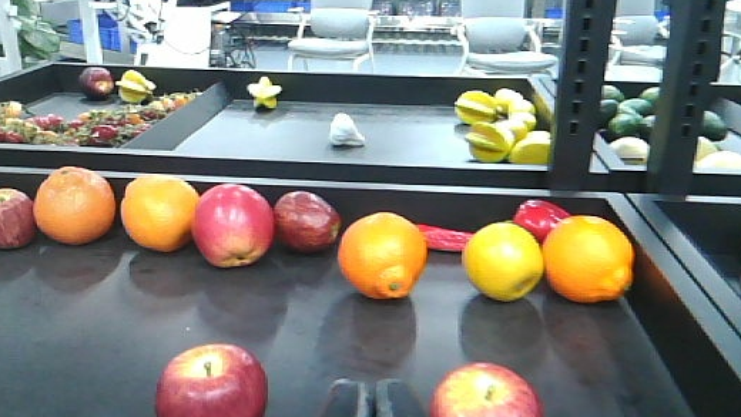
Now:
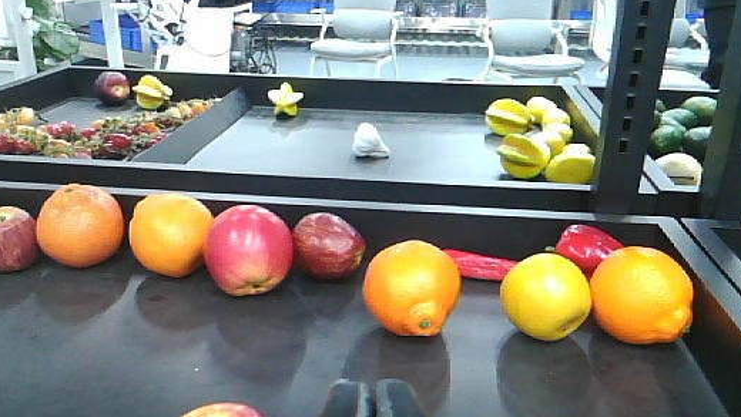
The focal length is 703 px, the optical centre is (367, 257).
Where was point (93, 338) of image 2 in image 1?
[91, 304]
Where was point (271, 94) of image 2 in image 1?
[250, 88]
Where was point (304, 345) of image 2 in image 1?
[285, 307]
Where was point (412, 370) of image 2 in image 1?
[383, 327]
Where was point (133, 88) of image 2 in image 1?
[116, 83]
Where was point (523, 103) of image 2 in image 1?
[491, 94]
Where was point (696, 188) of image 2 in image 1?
[643, 167]
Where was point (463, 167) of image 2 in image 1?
[434, 153]
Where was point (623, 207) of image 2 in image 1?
[575, 184]
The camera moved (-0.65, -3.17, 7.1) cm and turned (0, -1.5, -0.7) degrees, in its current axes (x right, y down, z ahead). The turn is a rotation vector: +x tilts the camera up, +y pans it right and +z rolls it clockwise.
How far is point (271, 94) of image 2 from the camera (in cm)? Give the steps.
Match in image 1: (250, 88)
Lens distortion: small
Corrected for the turn = (250, 88) rotated by (0, 1.5, 0.7) degrees = (271, 87)
Disparity in y = 87 - 94 = -7 px, too small to triangulate
Estimated depth ≈ 154.6 cm
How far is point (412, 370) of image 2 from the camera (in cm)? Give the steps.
Match in image 1: (383, 327)
Lens distortion: small
Corrected for the turn = (383, 327) rotated by (0, 1.5, 0.7) degrees = (401, 327)
Disparity in y = 327 - 370 = -43 px
Pixels from centre = 327 - 257 = 70 px
Depth = (focal length * move down - pixels from centre * move ahead) / disparity = (703 * (-3.17) - 70 * 7.1) / (-43) = (-2228.51 - 497) / (-43) = -2725.51 / (-43) = 63.4 cm
